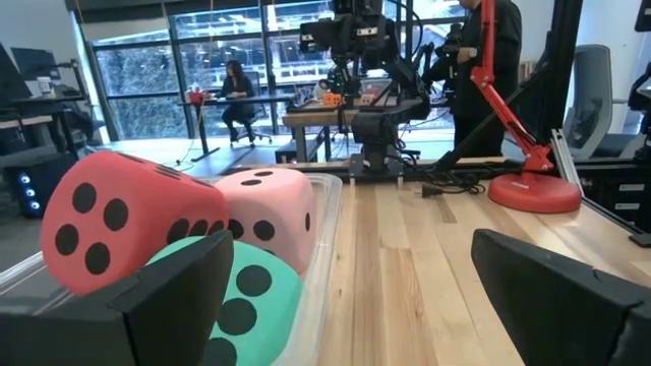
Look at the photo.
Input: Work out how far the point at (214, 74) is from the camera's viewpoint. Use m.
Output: 4.82 m
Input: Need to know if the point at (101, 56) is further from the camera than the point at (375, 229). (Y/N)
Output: Y
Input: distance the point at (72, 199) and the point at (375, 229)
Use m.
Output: 0.42 m
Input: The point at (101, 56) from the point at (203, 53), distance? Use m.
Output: 1.60 m
